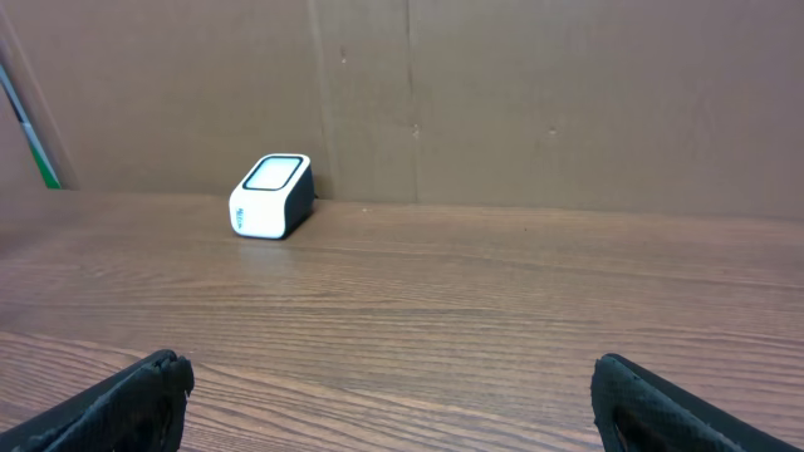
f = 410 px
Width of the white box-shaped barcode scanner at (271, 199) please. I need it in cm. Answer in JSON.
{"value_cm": 12.1}
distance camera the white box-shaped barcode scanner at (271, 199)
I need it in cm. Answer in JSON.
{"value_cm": 55.3}
